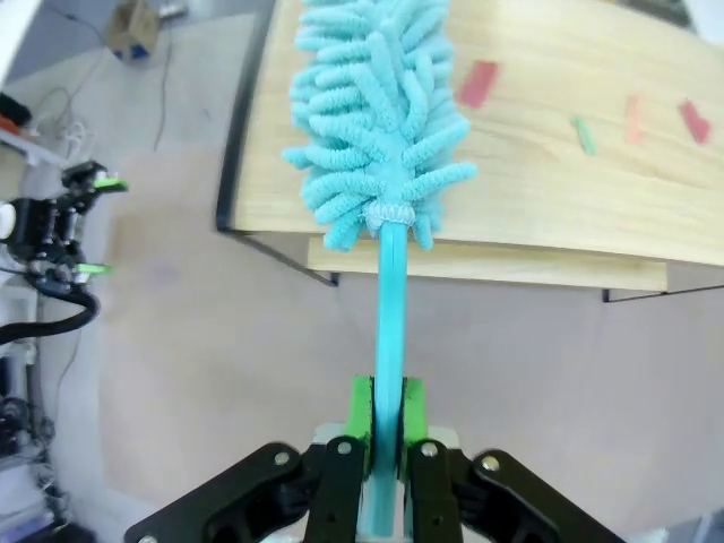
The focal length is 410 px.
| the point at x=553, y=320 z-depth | 49.3 cm. |
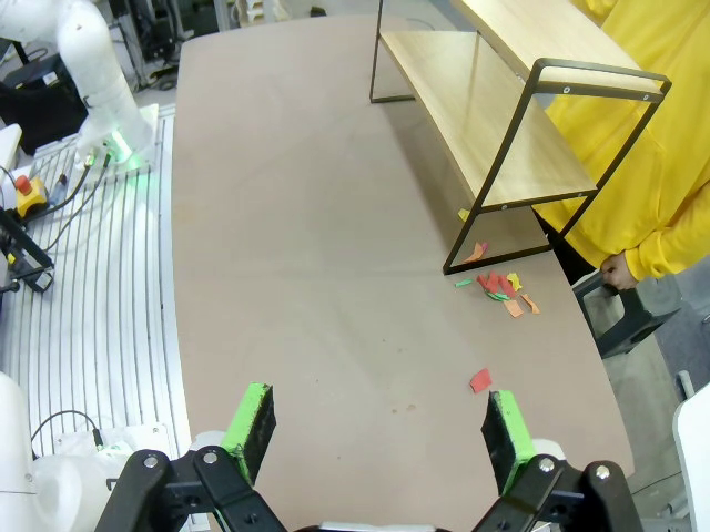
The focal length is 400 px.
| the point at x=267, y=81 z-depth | 80.9 cm. |
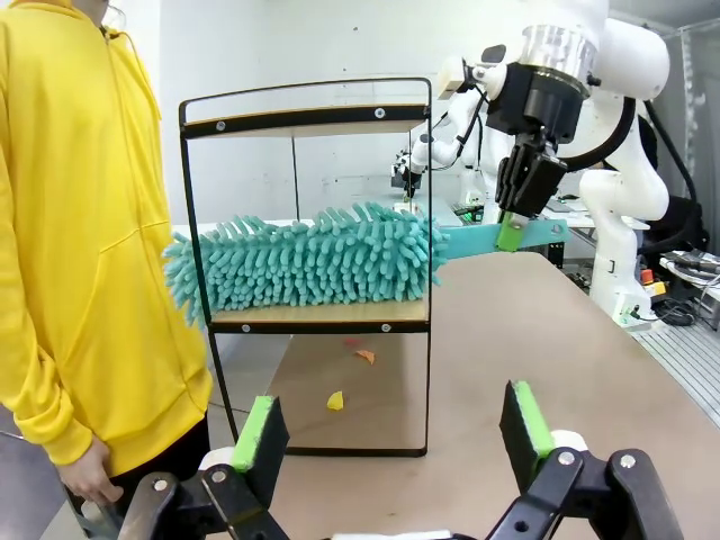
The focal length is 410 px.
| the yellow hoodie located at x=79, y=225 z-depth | 37.6 cm. |
